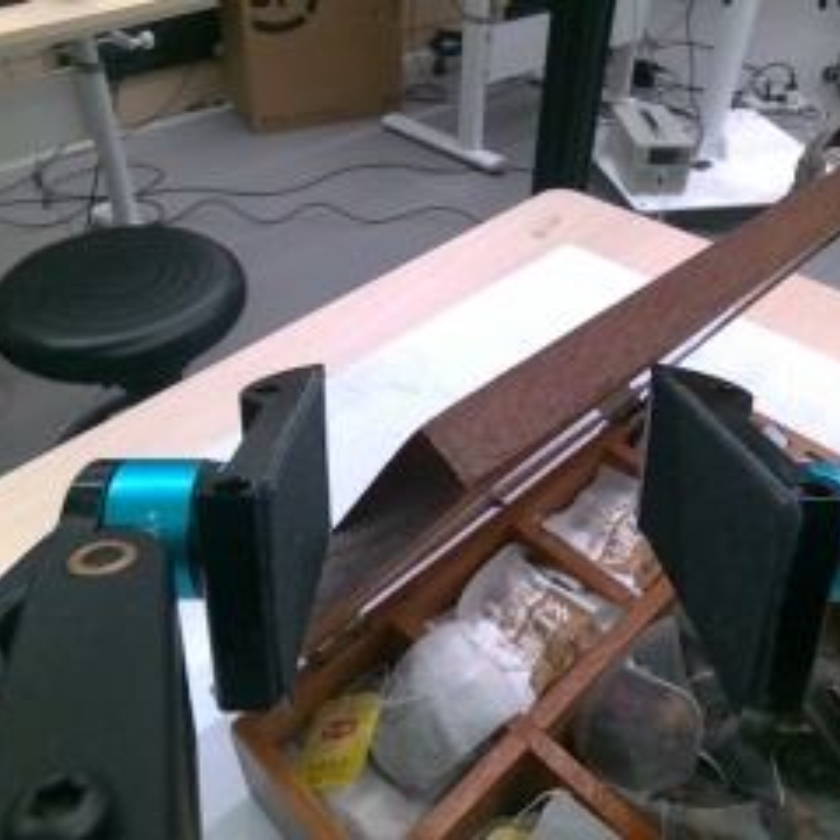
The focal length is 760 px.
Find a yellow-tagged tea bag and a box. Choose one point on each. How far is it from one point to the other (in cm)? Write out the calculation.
Yellow-tagged tea bag: at (334, 754), depth ≈ 23.3 cm
Box: at (309, 47), depth ≈ 231.9 cm
Gap across the image ≈ 127.7 cm
Depth gap = 231.9 − 23.3 = 208.6 cm
Total distance = √(gap across the image² + depth gap²) = √(127.7² + 208.6²) = 244.6 cm
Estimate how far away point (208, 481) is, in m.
0.080
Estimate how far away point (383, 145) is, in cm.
240.5
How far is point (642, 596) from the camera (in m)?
0.270
